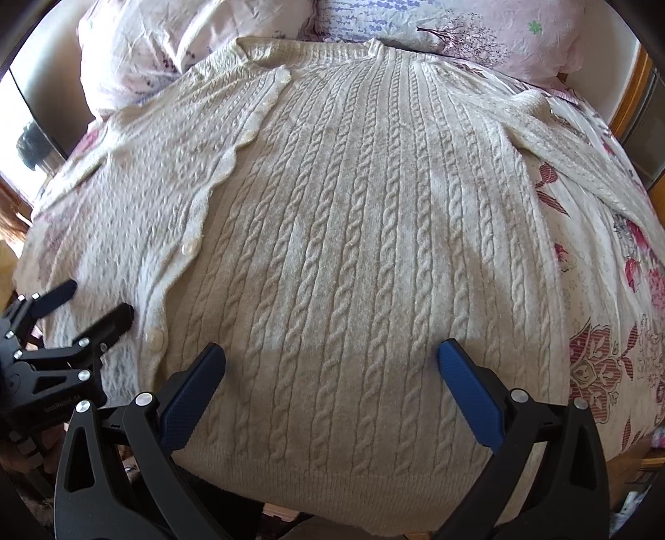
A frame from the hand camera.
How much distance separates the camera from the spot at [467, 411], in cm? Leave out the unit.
7
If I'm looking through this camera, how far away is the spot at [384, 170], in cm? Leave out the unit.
14
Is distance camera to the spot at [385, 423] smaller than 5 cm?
no
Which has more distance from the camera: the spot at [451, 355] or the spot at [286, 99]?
spot at [286, 99]
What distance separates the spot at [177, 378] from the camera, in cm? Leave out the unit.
7
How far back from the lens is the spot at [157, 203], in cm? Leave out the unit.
15
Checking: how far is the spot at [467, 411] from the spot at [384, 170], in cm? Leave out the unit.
13
